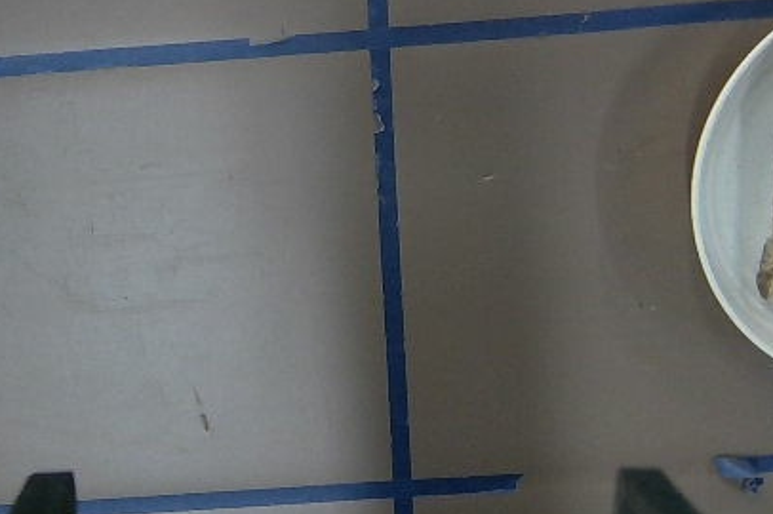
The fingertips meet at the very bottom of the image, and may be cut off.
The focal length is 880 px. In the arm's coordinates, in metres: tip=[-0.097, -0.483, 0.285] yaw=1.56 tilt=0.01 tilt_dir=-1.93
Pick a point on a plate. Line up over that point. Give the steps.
Plate: at (732, 193)
Where the gripper would land: (305, 226)
Offset right in the image ≈ 0.213 m
Offset up in the image ≈ 0.015 m
Image right, in the arm's axes = (cos(yaw), sin(yaw)) = (cos(1.56), sin(1.56)) = (0.011, 1.000)
Image up, in the arm's axes = (-sin(yaw), cos(yaw)) = (-1.000, 0.011)
Move = offset right × image right + offset up × image up = 0.213 × (0.011, 1.000) + 0.015 × (-1.000, 0.011) = (-0.013, 0.213) m
New position = tip + move = (-0.097, -0.483) + (-0.013, 0.213) = (-0.110, -0.270) m
Length of the move = √((-0.013)² + 0.213²) = 0.213 m
Lined up to begin with (within 0.02 m)? 0.213 ≥ 0.02, so no
